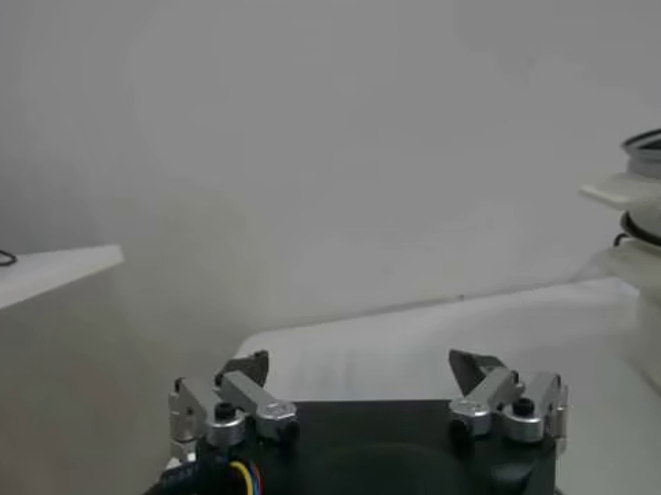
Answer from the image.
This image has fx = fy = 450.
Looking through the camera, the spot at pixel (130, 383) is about 794 millimeters away.
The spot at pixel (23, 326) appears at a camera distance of 784 millimeters.
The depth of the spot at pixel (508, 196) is 642 millimeters.
